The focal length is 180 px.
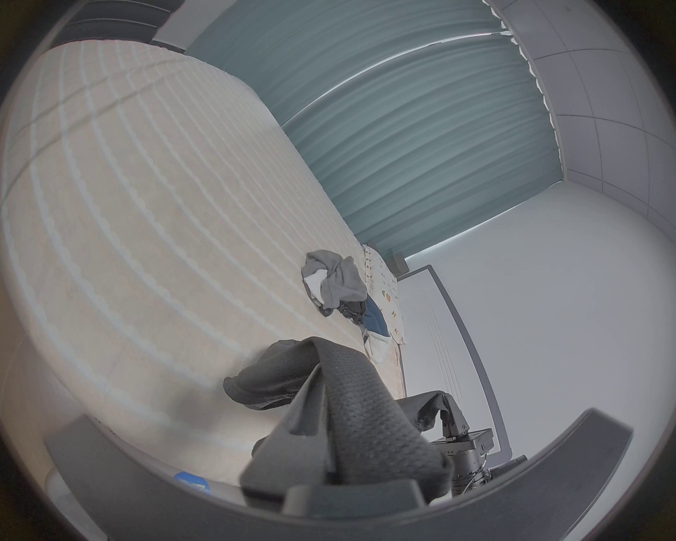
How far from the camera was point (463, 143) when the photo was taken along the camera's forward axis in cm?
118.3

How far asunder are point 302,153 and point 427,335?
1.72m

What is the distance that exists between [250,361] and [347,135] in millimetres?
1653

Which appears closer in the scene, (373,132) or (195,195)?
(195,195)

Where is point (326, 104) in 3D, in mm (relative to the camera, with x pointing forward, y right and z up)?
(1167, -83, 1355)

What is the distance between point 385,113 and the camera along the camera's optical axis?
1.17 m

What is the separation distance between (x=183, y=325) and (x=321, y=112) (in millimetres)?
1701

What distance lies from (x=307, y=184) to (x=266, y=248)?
69.7cm

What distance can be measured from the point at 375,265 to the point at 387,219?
646mm

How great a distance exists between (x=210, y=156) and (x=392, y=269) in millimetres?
1622

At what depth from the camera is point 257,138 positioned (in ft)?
2.23

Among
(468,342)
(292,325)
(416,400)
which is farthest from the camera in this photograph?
(468,342)

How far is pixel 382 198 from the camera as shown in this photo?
5.174 ft

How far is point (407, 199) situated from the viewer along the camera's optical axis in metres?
1.55

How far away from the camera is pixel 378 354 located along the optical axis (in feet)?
2.31

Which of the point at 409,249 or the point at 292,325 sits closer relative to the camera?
the point at 292,325

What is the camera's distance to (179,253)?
252 millimetres

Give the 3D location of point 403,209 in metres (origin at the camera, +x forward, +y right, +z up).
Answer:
(1.609, 0.621, 0.578)

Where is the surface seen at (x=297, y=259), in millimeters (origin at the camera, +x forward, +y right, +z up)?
(580, -128, 35)

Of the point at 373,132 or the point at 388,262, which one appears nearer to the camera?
the point at 373,132

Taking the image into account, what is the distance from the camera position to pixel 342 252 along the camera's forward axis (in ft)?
3.29

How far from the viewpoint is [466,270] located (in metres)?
1.26

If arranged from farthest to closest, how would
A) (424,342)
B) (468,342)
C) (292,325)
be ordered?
(424,342) > (468,342) > (292,325)
